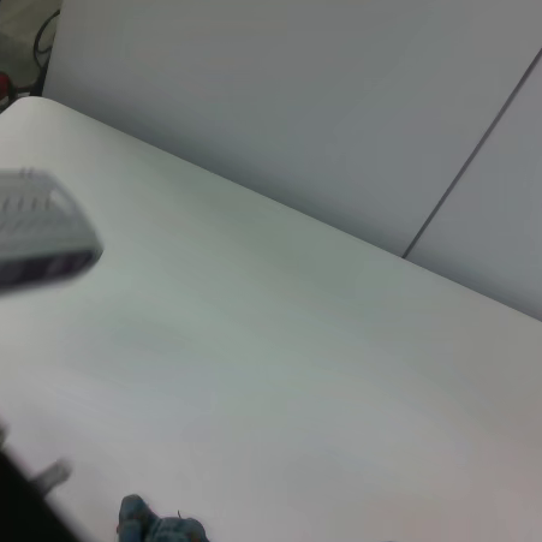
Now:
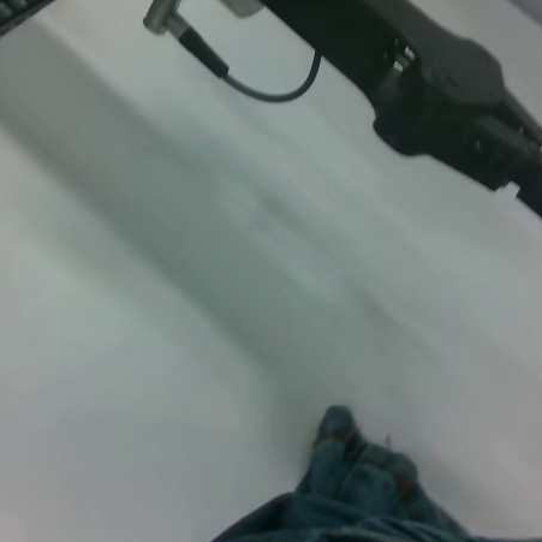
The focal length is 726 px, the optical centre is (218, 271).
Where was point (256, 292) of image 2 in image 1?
[52, 430]
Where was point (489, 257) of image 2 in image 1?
[237, 363]
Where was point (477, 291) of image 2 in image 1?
[232, 390]
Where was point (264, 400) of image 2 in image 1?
[72, 513]
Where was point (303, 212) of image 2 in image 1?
[82, 360]
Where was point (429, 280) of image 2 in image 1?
[193, 390]
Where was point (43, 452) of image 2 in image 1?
out of view
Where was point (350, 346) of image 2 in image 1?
[137, 454]
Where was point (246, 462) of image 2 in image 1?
out of view
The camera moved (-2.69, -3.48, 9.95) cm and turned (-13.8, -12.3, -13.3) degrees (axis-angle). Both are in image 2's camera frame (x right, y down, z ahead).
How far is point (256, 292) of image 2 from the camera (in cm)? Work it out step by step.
Match in image 1: (52, 430)
Lens distortion: small
With the camera's turn undone = (52, 430) rotated by (13.8, 12.3, 13.3) degrees = (201, 229)
Disparity in y = 229 - 292 = -63 px
Pixels from centre = 229 - 271 = -42 px
Depth = (focal length * move down - pixels from centre * move ahead) / disparity = (726 * (-3.48) - (-42) * 9.95) / (-63) = (-2526.48 - (-417.9)) / (-63) = -2108.58 / (-63) = 33.5 cm
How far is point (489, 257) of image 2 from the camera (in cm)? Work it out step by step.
Match in image 1: (237, 363)
Lens distortion: small
With the camera's turn undone = (237, 363) rotated by (13.8, 12.3, 13.3) degrees = (394, 209)
Disparity in x = 394 - 489 = -95 px
Pixels from centre = 394 - 218 = 176 px
Depth = (focal length * move right - pixels from centre * move ahead) / disparity = (726 * (-2.69) - 176 * 9.95) / (-95) = (-1952.94 - 1751.2) / (-95) = -3704.14 / (-95) = 39.0 cm
